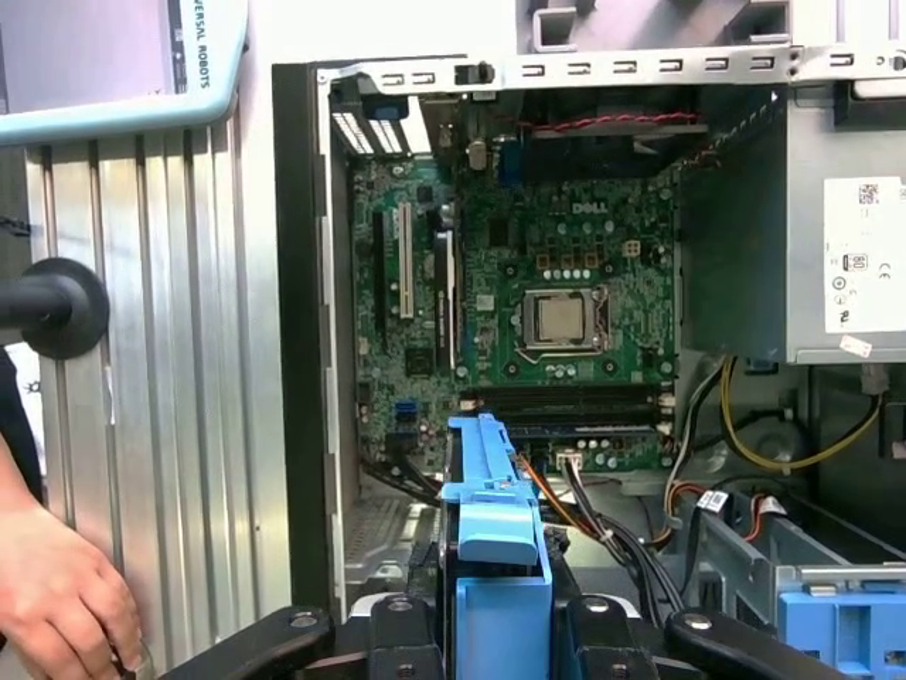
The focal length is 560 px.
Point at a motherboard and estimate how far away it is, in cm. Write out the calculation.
Position in the image: (517, 303)
Opposite edges: (356, 315), (674, 315)
Apparent size = 674 - 356 = 318 px
True size ~ 24.3 cm
Distance from the camera = focal length * true size / apparent size = 560 * 24.3 / 318 = 42.8 cm
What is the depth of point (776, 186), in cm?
29.1
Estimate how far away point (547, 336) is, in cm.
42.2
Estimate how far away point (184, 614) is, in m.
0.470
